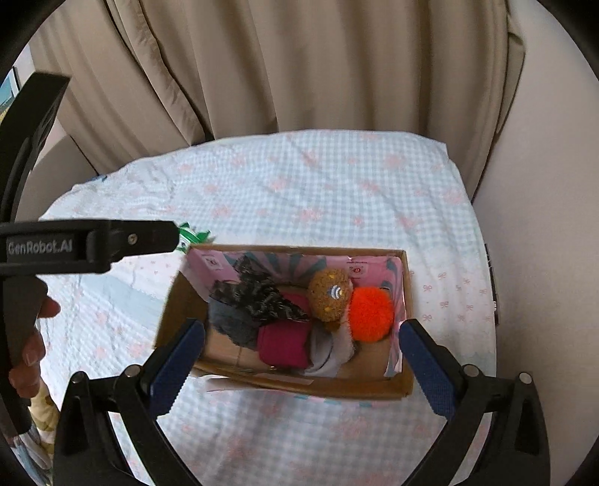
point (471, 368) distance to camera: 6.0 centimetres
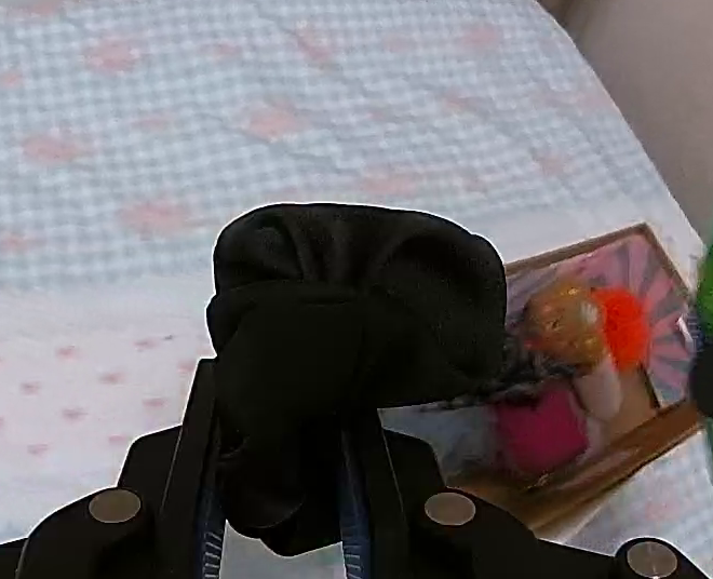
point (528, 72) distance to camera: 77.2 centimetres
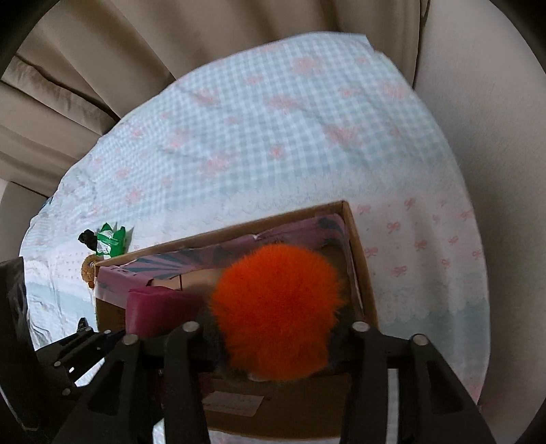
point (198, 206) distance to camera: 29.1 centimetres
